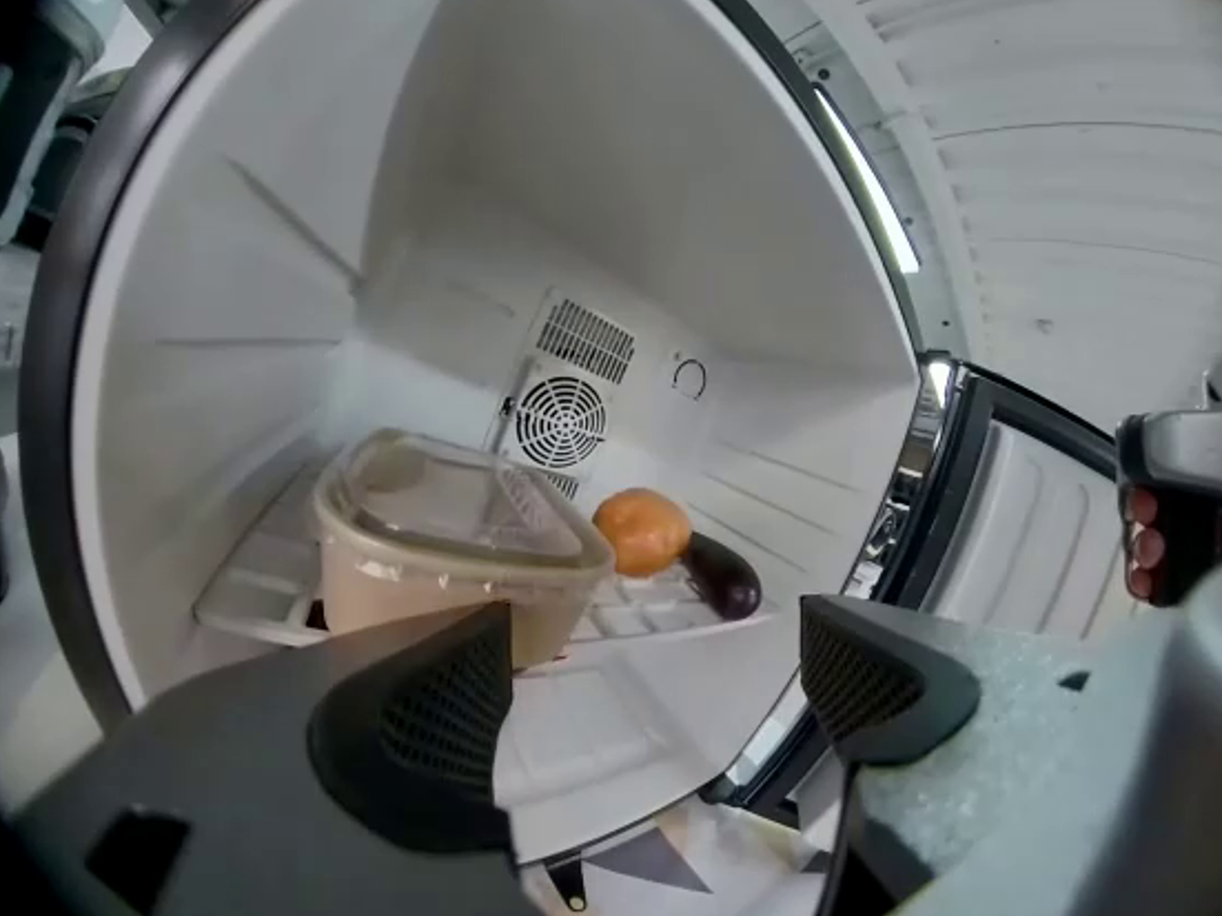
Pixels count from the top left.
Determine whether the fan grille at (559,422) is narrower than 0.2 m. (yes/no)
yes

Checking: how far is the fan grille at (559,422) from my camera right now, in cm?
27.5 cm

